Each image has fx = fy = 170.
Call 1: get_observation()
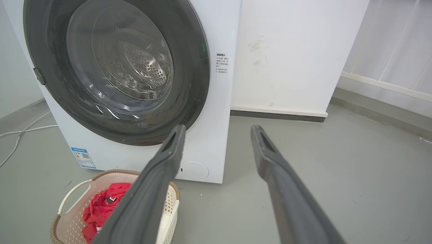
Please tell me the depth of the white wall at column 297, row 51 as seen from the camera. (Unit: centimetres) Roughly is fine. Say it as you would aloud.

Ninety-two centimetres

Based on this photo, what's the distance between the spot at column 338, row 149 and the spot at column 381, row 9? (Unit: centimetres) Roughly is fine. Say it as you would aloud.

One hundred four centimetres

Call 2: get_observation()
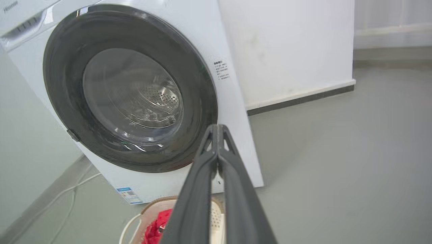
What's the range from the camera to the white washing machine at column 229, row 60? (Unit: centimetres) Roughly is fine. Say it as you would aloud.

Forty-one centimetres

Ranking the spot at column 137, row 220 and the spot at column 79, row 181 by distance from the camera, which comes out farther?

The spot at column 79, row 181

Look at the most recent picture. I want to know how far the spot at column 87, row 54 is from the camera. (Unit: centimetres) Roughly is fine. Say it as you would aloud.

Forty-two centimetres

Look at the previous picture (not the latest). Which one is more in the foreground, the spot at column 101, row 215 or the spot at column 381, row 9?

The spot at column 101, row 215

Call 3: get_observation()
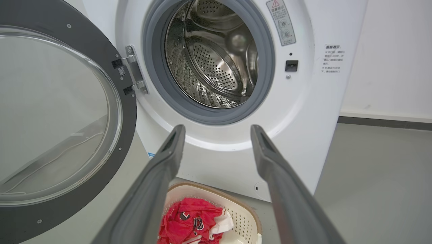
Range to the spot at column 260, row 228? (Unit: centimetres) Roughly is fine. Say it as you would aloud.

Forty centimetres

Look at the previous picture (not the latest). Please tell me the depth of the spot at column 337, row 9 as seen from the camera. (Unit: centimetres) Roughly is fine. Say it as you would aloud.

Eighty centimetres

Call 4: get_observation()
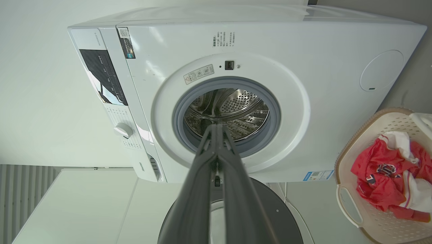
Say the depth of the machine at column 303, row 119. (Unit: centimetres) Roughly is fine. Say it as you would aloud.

Fifty-two centimetres

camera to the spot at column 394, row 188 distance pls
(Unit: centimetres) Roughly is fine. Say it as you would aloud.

Thirty-eight centimetres

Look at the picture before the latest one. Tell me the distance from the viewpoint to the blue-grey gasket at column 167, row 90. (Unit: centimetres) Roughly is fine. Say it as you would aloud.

Fifty-one centimetres

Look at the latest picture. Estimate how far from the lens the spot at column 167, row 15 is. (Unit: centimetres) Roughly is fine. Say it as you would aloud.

Forty-three centimetres

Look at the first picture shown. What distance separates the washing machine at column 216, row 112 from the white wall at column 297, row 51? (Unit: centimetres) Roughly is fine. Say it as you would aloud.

Seventy-two centimetres

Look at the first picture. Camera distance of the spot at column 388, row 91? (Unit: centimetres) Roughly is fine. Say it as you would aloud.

One hundred twenty-four centimetres

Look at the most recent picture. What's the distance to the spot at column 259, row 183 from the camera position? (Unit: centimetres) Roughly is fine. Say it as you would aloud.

Sixty-two centimetres

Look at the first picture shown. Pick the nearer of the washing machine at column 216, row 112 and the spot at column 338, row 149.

The washing machine at column 216, row 112

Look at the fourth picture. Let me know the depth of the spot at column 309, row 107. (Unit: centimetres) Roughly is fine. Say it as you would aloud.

Forty-eight centimetres

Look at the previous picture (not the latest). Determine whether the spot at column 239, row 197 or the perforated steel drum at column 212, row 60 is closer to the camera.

The spot at column 239, row 197

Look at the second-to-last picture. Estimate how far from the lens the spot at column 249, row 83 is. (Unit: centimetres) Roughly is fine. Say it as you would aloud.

Seventy-seven centimetres

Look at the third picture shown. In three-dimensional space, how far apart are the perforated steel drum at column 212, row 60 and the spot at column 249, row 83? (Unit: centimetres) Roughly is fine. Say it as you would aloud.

Twenty centimetres

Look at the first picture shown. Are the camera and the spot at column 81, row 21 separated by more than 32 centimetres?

Yes

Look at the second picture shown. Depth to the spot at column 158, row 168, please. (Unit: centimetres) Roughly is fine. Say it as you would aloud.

Fifty-seven centimetres

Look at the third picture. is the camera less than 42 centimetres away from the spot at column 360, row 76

No

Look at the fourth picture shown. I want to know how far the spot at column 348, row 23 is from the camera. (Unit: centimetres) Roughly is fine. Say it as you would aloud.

Thirty-five centimetres

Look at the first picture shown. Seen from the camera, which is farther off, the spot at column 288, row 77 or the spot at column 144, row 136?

The spot at column 288, row 77

